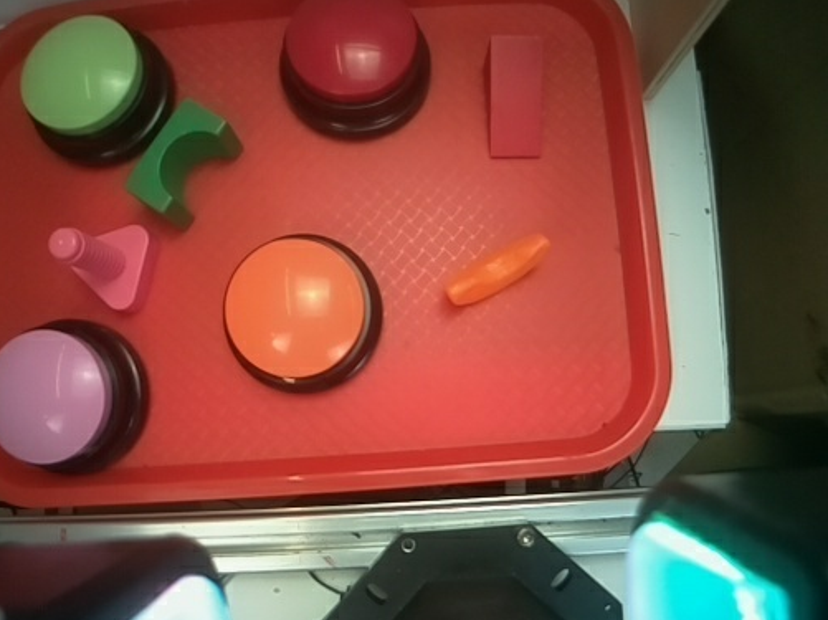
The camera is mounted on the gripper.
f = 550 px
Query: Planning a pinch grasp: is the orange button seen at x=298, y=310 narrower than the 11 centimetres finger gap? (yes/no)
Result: yes
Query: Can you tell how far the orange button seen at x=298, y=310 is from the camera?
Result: Around 282 millimetres.
